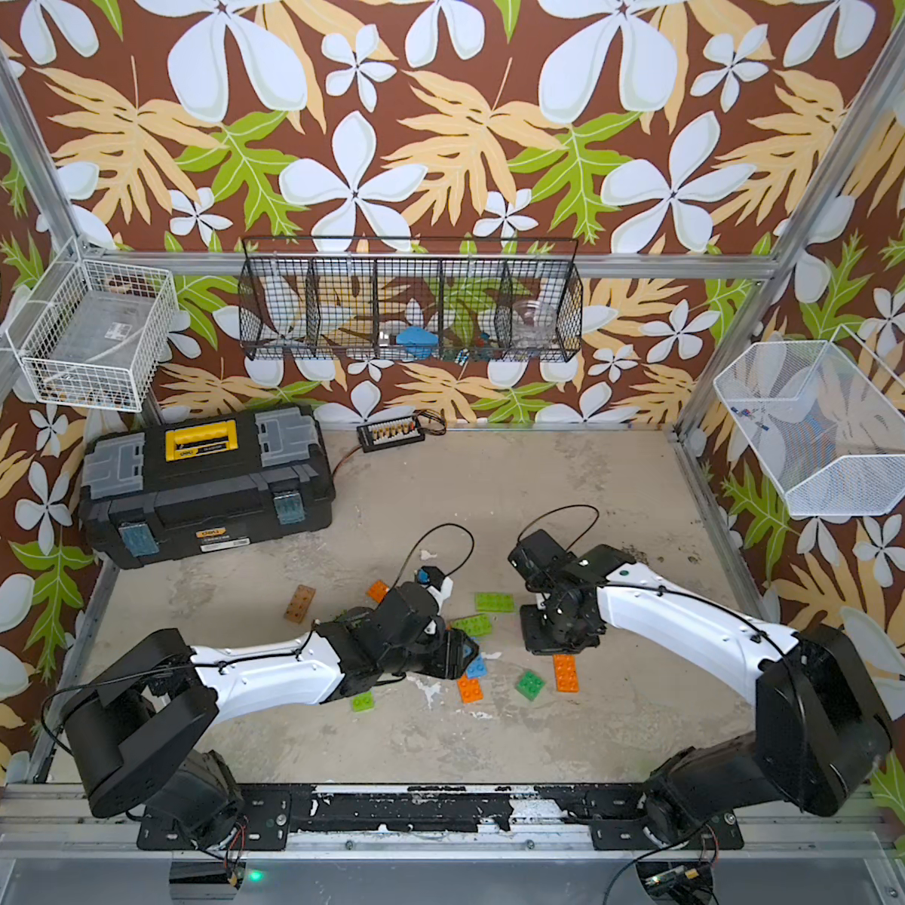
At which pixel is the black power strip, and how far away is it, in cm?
(406, 431), 120.7 cm
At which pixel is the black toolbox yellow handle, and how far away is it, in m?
(171, 489), 0.904 m
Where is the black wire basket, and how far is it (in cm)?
(356, 298), 100.8 cm
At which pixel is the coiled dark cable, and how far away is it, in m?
(415, 414), 1.238 m
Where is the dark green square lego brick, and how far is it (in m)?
(529, 685), 0.863 m
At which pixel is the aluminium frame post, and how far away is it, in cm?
(762, 306), 100.3 cm
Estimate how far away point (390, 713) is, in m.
0.85
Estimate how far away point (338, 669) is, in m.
0.60
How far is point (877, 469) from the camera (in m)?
0.77
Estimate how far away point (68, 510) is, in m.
0.94
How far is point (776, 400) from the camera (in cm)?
98.1
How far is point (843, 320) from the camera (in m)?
0.82
